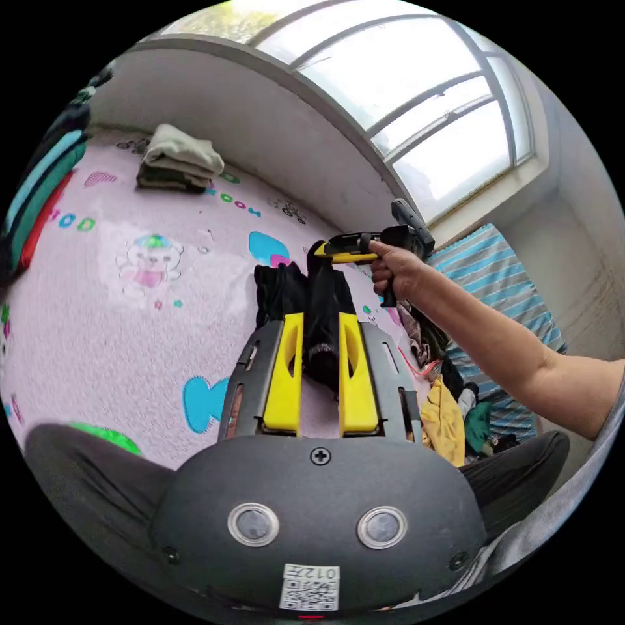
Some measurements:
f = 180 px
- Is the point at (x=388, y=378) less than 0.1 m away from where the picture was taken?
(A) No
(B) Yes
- B
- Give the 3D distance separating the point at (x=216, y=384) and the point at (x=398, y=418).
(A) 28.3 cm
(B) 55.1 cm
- A
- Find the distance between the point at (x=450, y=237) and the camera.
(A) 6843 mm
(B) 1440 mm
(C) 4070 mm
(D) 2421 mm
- B
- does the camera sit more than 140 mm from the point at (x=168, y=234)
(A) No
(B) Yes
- B
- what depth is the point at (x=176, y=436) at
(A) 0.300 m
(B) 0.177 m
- B
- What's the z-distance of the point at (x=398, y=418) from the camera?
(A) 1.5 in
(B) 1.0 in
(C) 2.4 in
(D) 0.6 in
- C
